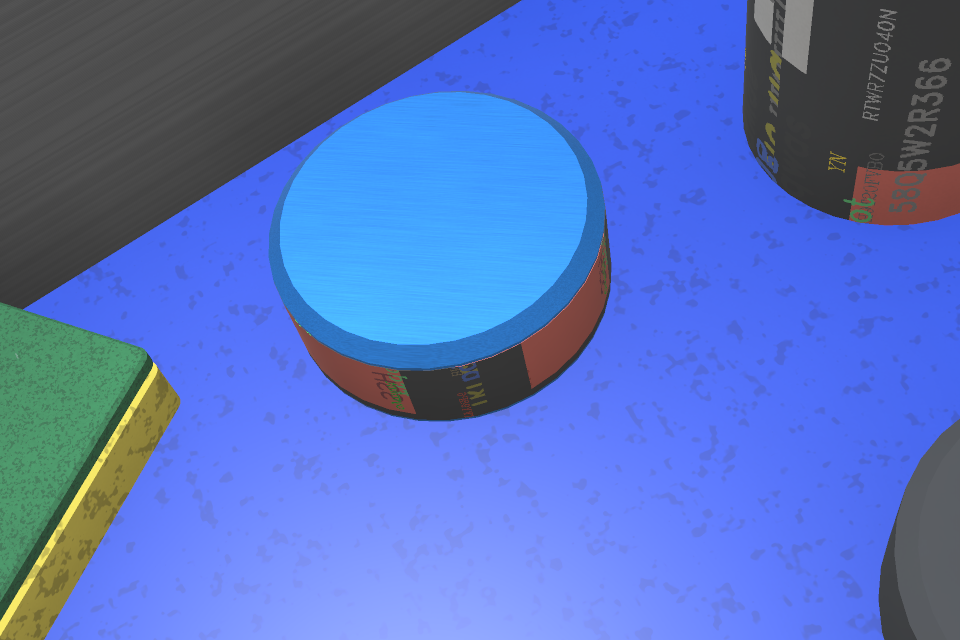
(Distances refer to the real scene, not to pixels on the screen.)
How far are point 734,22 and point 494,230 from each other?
0.122 metres

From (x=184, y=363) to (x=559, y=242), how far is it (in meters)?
0.111

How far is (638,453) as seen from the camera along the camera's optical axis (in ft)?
1.008

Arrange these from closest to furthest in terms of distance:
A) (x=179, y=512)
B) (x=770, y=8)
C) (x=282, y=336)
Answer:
1. (x=770, y=8)
2. (x=179, y=512)
3. (x=282, y=336)

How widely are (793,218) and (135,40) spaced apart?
0.177 m

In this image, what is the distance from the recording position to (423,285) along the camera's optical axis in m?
0.300

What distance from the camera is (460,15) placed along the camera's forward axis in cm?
38.3

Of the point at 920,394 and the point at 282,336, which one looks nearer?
the point at 920,394

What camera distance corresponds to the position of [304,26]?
34.9 centimetres

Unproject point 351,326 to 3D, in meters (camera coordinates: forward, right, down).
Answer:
(0.297, -0.030, 0.002)

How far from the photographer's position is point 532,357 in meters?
0.301

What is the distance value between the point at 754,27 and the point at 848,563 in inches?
5.07

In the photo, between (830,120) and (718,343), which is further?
(718,343)

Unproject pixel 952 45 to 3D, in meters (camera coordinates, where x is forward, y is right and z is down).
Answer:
(0.269, 0.100, -0.058)

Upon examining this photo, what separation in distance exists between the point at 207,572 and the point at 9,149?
11.8cm

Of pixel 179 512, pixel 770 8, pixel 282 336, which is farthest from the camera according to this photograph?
pixel 282 336

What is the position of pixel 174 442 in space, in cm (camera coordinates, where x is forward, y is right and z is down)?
(32.8, -7.9, 3.2)

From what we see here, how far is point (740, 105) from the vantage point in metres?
0.360

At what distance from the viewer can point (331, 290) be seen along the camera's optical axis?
0.995 ft

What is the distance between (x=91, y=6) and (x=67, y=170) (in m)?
0.049

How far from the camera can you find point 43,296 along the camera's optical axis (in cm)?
36.0

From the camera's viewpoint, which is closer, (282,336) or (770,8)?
(770,8)

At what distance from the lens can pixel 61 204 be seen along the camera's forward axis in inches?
13.43
